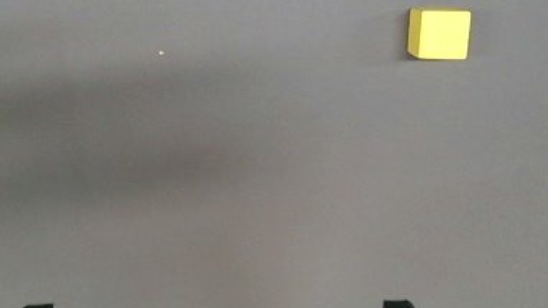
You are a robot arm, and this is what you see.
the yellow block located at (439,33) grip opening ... 61 mm
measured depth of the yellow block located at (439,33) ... 560 mm
